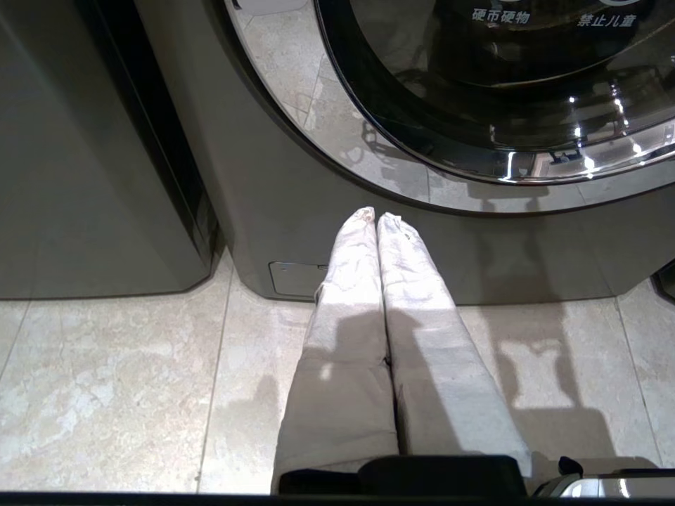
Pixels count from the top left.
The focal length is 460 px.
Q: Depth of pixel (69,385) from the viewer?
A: 72.6 centimetres
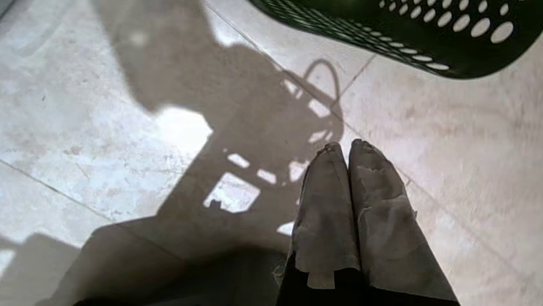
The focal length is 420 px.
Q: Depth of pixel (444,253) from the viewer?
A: 78.9 centimetres
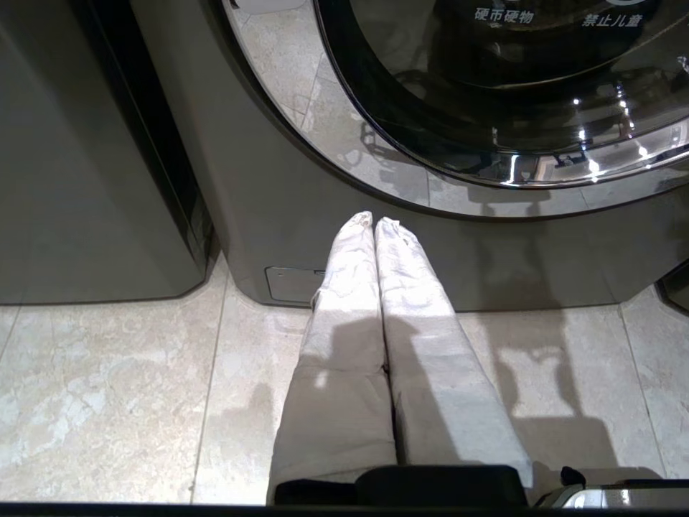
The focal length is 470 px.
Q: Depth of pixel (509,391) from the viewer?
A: 73.6 centimetres
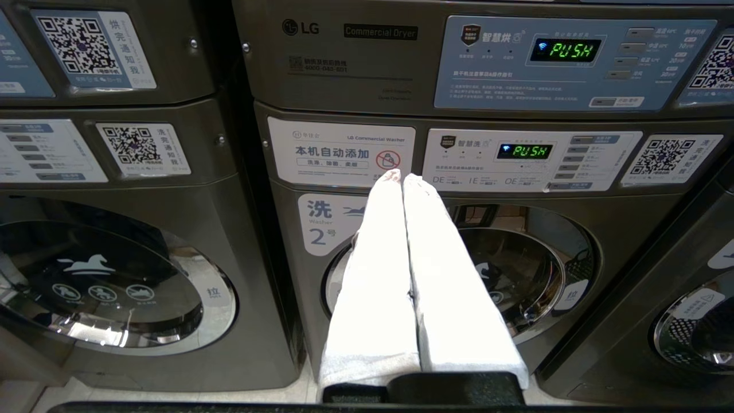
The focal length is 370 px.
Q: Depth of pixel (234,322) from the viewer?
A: 87.3 centimetres
